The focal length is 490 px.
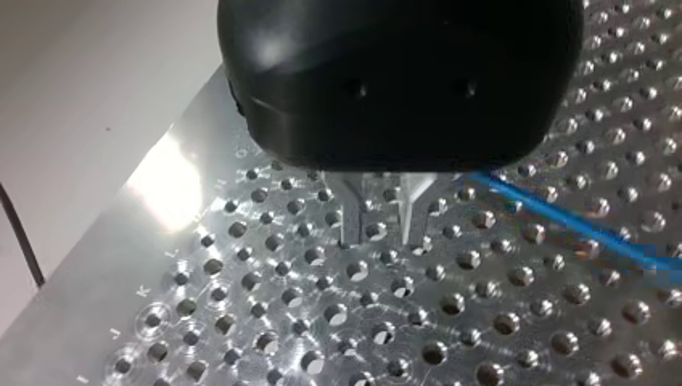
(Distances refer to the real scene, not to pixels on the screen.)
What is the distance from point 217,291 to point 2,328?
0.10 metres

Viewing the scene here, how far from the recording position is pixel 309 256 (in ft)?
0.69

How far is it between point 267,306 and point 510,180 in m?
0.12

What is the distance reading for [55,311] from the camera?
0.21m

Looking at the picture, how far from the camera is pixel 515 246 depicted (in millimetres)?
197

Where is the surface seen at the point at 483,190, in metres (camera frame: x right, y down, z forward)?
(0.060, -0.008, 0.214)

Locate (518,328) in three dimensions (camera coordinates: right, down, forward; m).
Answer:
(0.063, 0.044, 0.179)

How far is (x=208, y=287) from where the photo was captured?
0.21 metres

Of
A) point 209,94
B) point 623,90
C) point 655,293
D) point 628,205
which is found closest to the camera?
point 655,293

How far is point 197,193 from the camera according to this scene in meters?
0.24

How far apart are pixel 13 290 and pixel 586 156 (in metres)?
0.27

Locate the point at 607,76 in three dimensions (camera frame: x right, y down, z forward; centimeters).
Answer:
(12.6, -6.4, 23.7)

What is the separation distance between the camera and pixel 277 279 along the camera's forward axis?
20.6 cm

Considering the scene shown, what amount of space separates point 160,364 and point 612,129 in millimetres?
217

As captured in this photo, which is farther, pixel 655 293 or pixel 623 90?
pixel 623 90

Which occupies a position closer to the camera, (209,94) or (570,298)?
(570,298)

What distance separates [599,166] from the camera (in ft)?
0.69

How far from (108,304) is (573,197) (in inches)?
8.01

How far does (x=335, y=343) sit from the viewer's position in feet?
0.61

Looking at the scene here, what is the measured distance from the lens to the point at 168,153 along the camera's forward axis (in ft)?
0.84

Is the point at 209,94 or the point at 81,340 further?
the point at 209,94

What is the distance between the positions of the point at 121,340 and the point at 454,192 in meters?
0.15

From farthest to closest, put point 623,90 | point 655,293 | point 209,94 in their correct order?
point 209,94, point 623,90, point 655,293
